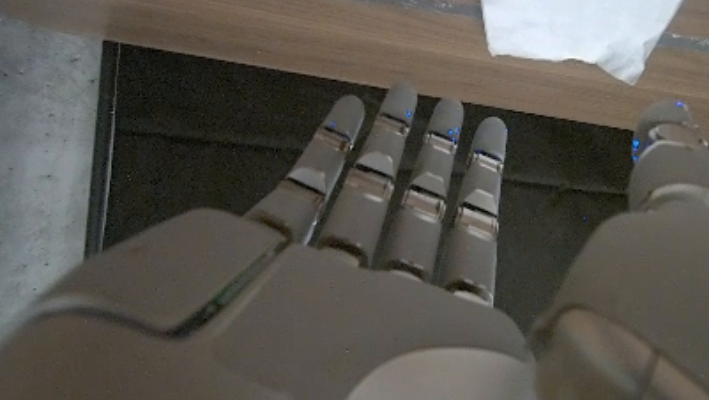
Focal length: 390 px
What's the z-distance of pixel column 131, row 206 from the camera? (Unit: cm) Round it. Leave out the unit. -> 65
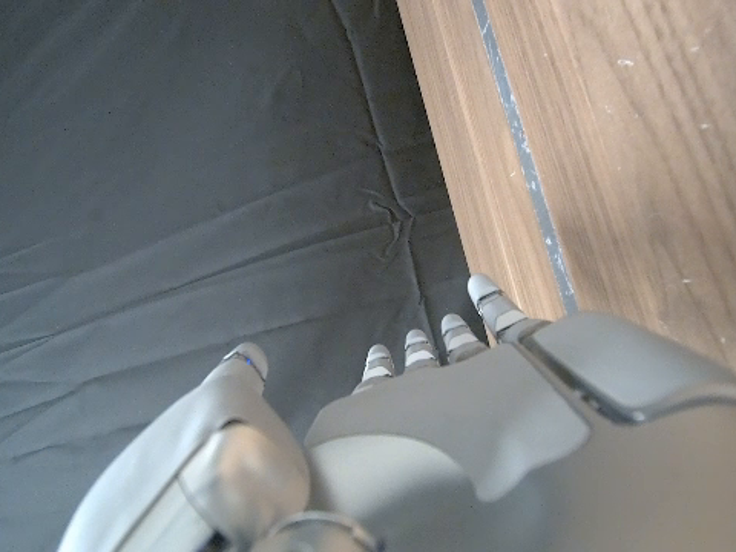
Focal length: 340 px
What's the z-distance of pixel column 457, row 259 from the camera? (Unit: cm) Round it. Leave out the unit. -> 53
